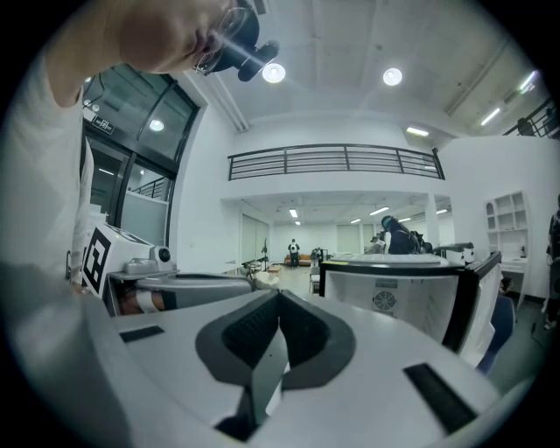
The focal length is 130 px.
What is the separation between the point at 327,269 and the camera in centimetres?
40.0

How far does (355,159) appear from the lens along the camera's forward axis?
285.8cm

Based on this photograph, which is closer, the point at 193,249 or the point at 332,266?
the point at 332,266

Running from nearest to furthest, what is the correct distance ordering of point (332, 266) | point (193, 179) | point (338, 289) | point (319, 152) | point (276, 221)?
point (332, 266) → point (338, 289) → point (193, 179) → point (319, 152) → point (276, 221)

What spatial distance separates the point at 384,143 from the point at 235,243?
536.1cm

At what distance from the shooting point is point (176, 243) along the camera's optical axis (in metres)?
1.944

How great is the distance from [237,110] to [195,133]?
1.536 m

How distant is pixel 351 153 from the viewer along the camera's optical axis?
2.888 m

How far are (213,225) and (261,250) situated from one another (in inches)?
147.37

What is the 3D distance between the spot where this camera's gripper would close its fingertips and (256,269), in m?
5.282

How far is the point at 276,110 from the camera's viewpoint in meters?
3.074

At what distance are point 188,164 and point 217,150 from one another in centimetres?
109.2

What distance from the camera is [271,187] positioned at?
295.3 centimetres

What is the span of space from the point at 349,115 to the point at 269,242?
6853mm

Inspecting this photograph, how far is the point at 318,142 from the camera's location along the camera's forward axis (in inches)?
121.61

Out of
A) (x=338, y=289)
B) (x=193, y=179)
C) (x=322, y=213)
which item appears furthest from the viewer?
(x=322, y=213)

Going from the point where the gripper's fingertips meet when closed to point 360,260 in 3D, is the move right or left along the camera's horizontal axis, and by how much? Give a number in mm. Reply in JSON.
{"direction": "right", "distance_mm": 267}

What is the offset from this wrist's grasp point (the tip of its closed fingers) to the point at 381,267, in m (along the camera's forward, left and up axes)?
(0.190, -0.271, -0.058)

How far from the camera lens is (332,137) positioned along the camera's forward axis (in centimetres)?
303.8

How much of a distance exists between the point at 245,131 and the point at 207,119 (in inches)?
55.07

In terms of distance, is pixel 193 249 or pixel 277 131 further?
pixel 277 131

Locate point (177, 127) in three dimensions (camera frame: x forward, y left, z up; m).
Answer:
(1.969, 2.244, 2.104)

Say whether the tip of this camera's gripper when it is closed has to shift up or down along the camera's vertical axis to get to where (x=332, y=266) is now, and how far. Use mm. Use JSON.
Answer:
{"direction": "down", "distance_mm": 75}

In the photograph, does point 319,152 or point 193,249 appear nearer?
point 193,249

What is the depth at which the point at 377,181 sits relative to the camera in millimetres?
2532

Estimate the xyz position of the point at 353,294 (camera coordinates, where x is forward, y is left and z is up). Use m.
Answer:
(0.502, -0.311, -0.303)

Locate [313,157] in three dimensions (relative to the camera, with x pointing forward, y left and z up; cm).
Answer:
(305.6, -78.8, 173.2)
